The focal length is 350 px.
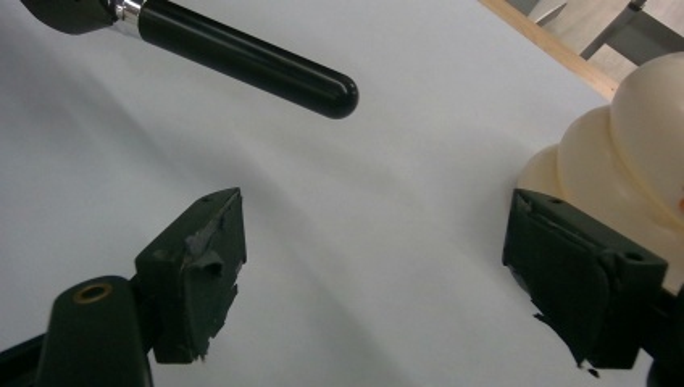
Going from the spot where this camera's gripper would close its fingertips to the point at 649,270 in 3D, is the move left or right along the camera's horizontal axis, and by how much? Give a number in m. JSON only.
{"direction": "right", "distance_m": 0.046}

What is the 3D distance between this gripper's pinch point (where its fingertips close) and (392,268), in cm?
6.8

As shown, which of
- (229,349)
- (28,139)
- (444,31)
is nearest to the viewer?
(229,349)

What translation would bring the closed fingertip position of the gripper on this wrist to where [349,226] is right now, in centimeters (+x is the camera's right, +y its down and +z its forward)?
(-0.5, 1.0, 6.4)

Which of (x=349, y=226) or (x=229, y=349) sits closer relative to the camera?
(x=229, y=349)

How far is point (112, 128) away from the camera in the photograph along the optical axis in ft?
0.56

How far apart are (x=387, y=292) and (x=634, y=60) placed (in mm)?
1723

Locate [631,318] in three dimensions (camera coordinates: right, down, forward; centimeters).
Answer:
(5.4, 2.3, 6.5)

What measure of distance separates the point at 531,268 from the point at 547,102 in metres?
0.25

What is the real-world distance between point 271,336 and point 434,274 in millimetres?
84

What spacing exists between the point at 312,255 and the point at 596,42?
171.8 centimetres

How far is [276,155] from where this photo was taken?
0.616 feet

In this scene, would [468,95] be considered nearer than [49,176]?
No

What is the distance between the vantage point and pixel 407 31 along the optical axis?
0.29 meters

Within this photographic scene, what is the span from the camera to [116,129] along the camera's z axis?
17.1cm

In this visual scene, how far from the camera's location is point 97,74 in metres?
0.18

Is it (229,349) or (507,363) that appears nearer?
(229,349)

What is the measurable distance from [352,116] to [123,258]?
0.14 meters

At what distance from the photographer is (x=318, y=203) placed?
17.9cm

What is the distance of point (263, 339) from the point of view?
141 millimetres

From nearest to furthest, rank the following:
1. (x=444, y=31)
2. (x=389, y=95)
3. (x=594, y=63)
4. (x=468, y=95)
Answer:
(x=389, y=95)
(x=468, y=95)
(x=444, y=31)
(x=594, y=63)

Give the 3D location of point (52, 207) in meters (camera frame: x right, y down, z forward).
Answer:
(-0.121, 0.006, 0.145)

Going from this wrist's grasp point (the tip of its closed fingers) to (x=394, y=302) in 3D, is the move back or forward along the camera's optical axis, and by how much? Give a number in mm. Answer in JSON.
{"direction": "forward", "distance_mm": 50}

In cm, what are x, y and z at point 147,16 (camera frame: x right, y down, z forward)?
(-6.6, -6.0, 11.8)

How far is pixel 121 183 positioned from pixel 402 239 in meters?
0.14

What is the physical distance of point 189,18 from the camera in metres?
0.12

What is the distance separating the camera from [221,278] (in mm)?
82
